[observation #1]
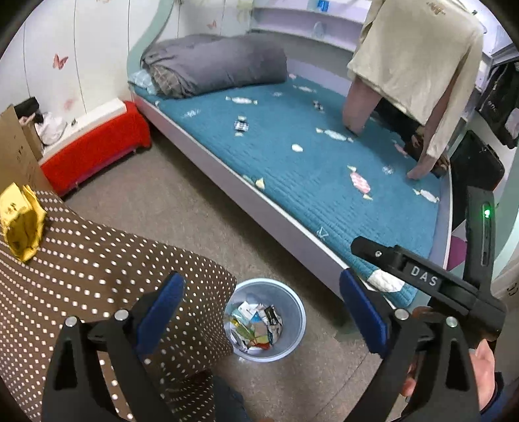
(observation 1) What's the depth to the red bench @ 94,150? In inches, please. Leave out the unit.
35.8
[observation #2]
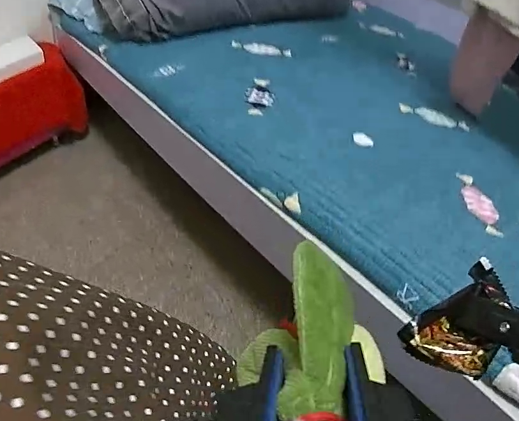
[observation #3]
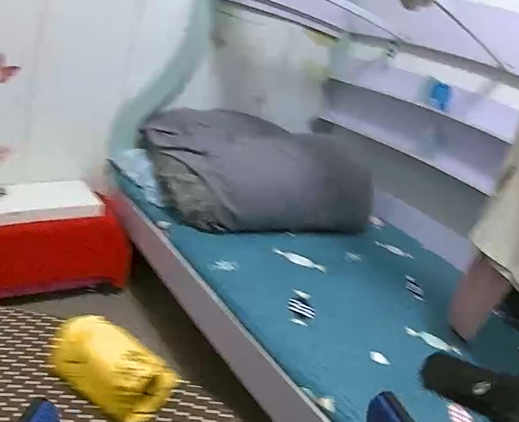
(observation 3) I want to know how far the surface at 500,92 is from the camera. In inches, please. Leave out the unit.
59.0
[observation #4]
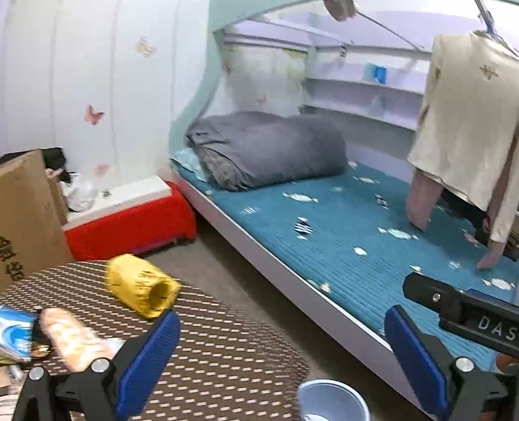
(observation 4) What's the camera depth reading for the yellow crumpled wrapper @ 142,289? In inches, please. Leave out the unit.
10.6
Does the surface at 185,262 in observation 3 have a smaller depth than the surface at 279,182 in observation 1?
no
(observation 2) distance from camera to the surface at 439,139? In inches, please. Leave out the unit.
30.6
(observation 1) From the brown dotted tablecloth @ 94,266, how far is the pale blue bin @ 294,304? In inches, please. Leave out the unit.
21.6
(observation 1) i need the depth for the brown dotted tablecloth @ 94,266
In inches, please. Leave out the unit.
4.5
